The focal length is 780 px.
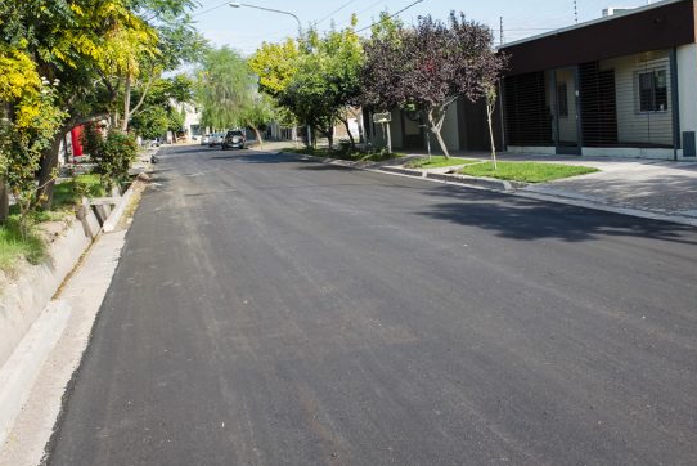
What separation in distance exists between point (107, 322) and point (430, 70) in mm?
18829

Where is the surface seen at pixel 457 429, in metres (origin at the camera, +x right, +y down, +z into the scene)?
(0.65, 1.18, 4.67)

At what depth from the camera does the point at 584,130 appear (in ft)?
82.9

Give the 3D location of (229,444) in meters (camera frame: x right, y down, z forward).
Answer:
(-0.72, 1.28, 4.74)

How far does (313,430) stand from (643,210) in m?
10.3

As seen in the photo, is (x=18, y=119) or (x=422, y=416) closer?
(x=422, y=416)

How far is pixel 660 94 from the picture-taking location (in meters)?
23.4

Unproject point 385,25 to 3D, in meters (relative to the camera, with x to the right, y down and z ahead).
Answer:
(1.52, -8.63, 32.26)

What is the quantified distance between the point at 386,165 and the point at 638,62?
9.85 meters

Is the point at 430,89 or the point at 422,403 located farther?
the point at 430,89

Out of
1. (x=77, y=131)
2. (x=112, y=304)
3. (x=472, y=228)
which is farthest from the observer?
(x=77, y=131)

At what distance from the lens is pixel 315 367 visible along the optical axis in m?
6.03

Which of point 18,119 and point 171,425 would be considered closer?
point 171,425

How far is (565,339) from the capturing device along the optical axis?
6.25 m

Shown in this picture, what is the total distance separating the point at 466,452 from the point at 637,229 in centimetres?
808

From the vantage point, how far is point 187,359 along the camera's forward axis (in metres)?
6.51

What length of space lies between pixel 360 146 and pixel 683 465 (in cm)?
3726

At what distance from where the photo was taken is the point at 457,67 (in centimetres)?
2522

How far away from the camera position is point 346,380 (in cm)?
568

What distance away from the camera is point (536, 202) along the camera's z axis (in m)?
15.7

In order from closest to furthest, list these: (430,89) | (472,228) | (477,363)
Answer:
1. (477,363)
2. (472,228)
3. (430,89)

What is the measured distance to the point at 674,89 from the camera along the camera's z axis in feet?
67.5

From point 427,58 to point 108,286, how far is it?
17.3 m
